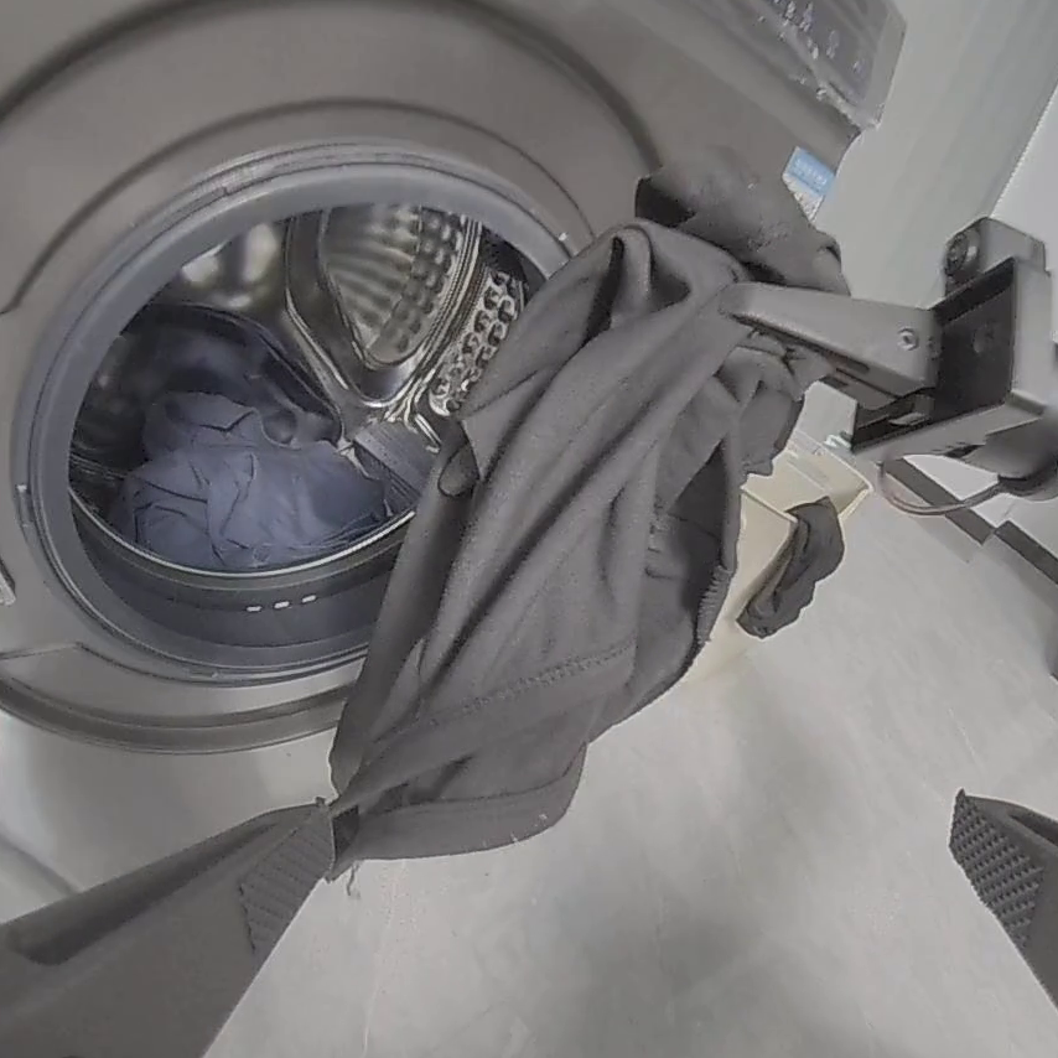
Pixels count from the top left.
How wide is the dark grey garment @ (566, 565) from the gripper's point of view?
About 12.2 cm, judging by the image.

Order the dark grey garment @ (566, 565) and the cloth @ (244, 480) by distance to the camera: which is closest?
The dark grey garment is closer.

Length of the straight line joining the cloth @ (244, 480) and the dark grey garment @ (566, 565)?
Close to 36.8 cm.

